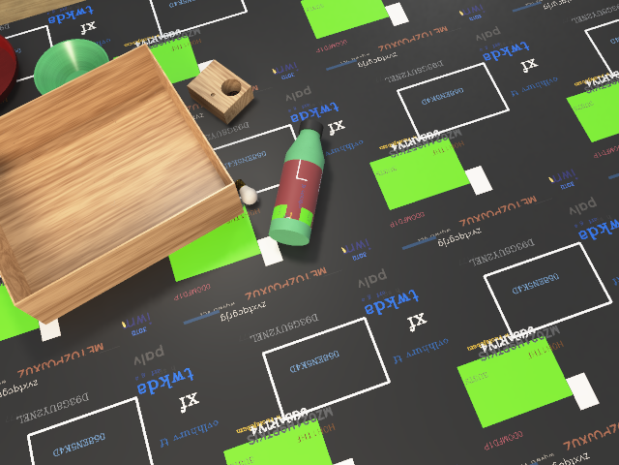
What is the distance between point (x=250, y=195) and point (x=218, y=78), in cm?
17.3
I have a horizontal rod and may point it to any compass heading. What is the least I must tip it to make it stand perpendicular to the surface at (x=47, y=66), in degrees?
42
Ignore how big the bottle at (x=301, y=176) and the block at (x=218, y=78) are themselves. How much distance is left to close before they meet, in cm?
8.6
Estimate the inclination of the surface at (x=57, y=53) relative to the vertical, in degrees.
42
